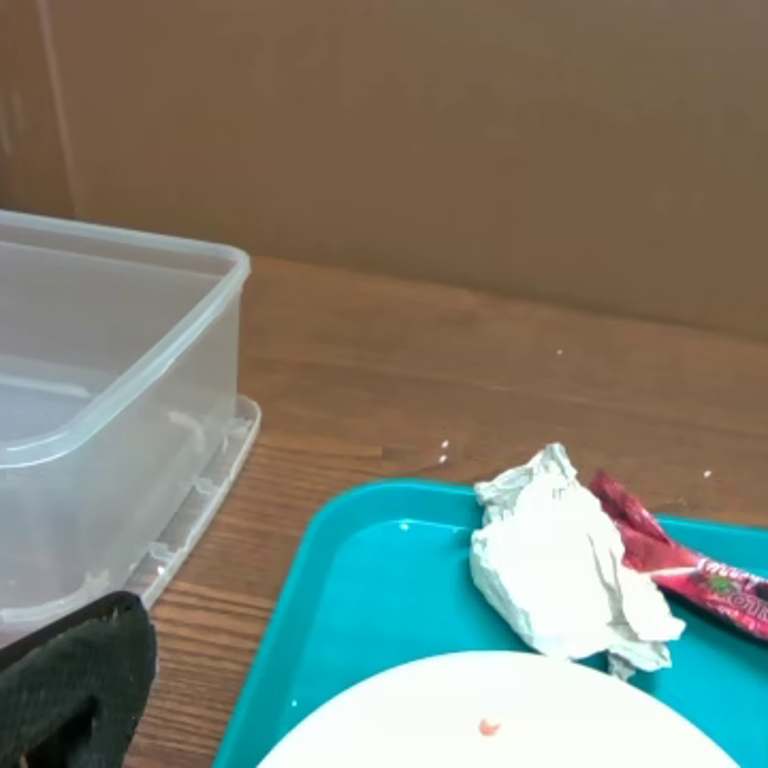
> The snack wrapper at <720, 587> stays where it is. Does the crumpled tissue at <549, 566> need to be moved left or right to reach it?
right
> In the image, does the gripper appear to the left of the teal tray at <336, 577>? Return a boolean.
false
